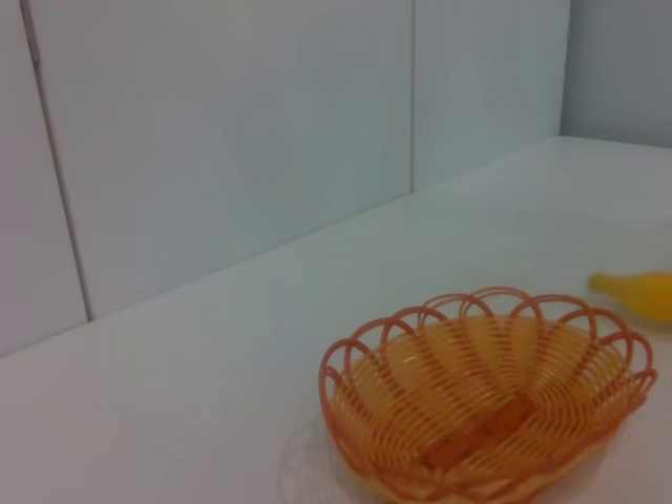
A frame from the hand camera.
[request] Let me know the depth of pixel x=355, y=480. (Unit: m)
[reply] about 0.298 meters
[request] Guess how far pixel x=529, y=180 is from the lens. (Unit: m)
[reply] about 0.726 meters
[request] Would pixel x=15, y=96 be farther from the viewpoint than pixel x=201, y=151? (yes/no)
[reply] no
[request] Identify the one closer to the camera: pixel x=502, y=93 or pixel x=423, y=309.
[reply] pixel x=423, y=309
[request] Depth estimate for pixel x=522, y=98, please. (Unit: m)
[reply] about 0.826 meters
[request] need distance pixel x=423, y=309 to pixel x=15, y=96
(Unit: m)
[reply] about 0.261 meters
[request] Using depth, how far is pixel x=502, y=93 from pixel x=355, y=480 in m?
[reply] about 0.607 meters
